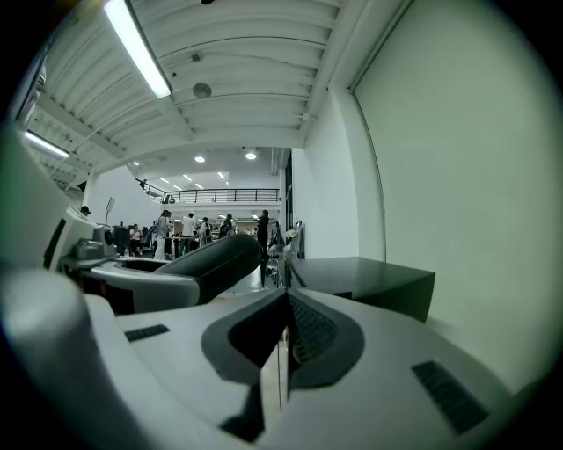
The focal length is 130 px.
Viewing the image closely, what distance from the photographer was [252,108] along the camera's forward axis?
5.006ft

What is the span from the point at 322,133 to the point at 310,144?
0.527 metres

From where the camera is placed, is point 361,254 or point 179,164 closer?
point 361,254

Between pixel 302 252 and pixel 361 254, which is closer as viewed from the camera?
pixel 361 254

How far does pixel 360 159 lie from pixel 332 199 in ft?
1.392

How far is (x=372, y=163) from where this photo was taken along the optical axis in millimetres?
838

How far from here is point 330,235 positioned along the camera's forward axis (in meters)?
1.236

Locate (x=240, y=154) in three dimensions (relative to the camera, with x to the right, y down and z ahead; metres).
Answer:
(-1.901, -3.081, 5.428)

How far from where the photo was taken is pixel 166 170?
194.01 inches

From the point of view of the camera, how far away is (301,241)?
90.95 inches

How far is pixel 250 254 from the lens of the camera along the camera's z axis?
170 mm

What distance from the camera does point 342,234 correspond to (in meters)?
0.997

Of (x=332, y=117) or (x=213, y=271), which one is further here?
(x=332, y=117)

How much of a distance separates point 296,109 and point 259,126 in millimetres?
669

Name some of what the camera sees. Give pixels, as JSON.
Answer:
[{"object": "black cabinet", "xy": [369, 280]}]

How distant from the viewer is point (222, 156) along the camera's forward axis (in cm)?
529.7

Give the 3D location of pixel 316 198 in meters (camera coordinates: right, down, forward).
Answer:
(0.420, -0.312, 1.636)

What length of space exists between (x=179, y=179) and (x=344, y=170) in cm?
744.0
